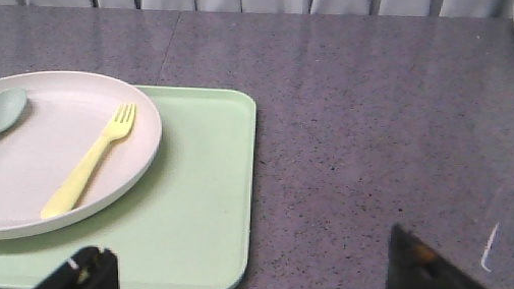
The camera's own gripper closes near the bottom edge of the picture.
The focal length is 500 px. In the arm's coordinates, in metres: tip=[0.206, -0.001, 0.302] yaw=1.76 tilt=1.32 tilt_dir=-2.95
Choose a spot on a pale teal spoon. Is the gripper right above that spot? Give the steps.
Pale teal spoon: pixel (5, 107)
Where the gripper would land: below the picture
Gap right in the picture ≈ -0.236 m
Gap up in the picture ≈ 0.346 m
Picture right, in the arm's axes = (cos(yaw), sin(yaw)) = (cos(1.76), sin(1.76)) = (-0.188, 0.982)
Picture up, in the arm's axes = (-sin(yaw), cos(yaw)) = (-0.982, -0.188)
Move = gap right × picture right + gap up × picture up = -0.236 × (-0.188, 0.982) + 0.346 × (-0.982, -0.188) = (-0.295, -0.297) m
Target = tip + move = (0.206, -0.001) + (-0.295, -0.297) = (-0.089, -0.298) m
Length of the move = √((-0.295)² + (-0.297)²) = 0.419 m
Lined up (within 0.02 m)? 0.419 ≥ 0.02, so no
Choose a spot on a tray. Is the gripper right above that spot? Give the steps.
Tray: pixel (175, 231)
Where the gripper would land: below the picture
Gap right in the picture ≈ -0.059 m
Gap up in the picture ≈ 0.199 m
Picture right, in the arm's axes = (cos(yaw), sin(yaw)) = (cos(1.76), sin(1.76)) = (-0.188, 0.982)
Picture up, in the arm's axes = (-sin(yaw), cos(yaw)) = (-0.982, -0.188)
Move = gap right × picture right + gap up × picture up = -0.059 × (-0.188, 0.982) + 0.199 × (-0.982, -0.188) = (-0.184, -0.095) m
Target = tip + move = (0.206, -0.001) + (-0.184, -0.095) = (0.022, -0.096) m
Length of the move = √((-0.184)² + (-0.095)²) = 0.207 m
Lined up (within 0.02 m)? 0.207 ≥ 0.02, so no
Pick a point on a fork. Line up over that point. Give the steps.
Fork: pixel (116, 129)
Where the gripper would land: below the picture
Gap right in the picture ≈ -0.126 m
Gap up in the picture ≈ 0.320 m
Picture right, in the arm's axes = (cos(yaw), sin(yaw)) = (cos(1.76), sin(1.76)) = (-0.188, 0.982)
Picture up, in the arm's axes = (-sin(yaw), cos(yaw)) = (-0.982, -0.188)
Move = gap right × picture right + gap up × picture up = -0.126 × (-0.188, 0.982) + 0.320 × (-0.982, -0.188) = (-0.291, -0.184) m
Target = tip + move = (0.206, -0.001) + (-0.291, -0.184) = (-0.085, -0.185) m
Length of the move = √((-0.291)² + (-0.184)²) = 0.344 m
Lined up already (within 0.02 m)? 0.344 ≥ 0.02, so no
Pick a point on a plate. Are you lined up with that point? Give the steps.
Plate: pixel (16, 168)
Where the gripper would land: below the picture
Gap right in the picture ≈ -0.204 m
Gap up in the picture ≈ 0.270 m
Picture right, in the arm's axes = (cos(yaw), sin(yaw)) = (cos(1.76), sin(1.76)) = (-0.188, 0.982)
Picture up, in the arm's axes = (-sin(yaw), cos(yaw)) = (-0.982, -0.188)
Move = gap right × picture right + gap up × picture up = -0.204 × (-0.188, 0.982) + 0.270 × (-0.982, -0.188) = (-0.227, -0.251) m
Target = tip + move = (0.206, -0.001) + (-0.227, -0.251) = (-0.021, -0.252) m
Length of the move = √((-0.227)² + (-0.251)²) = 0.338 m
Lined up (within 0.02 m)? 0.338 ≥ 0.02, so no
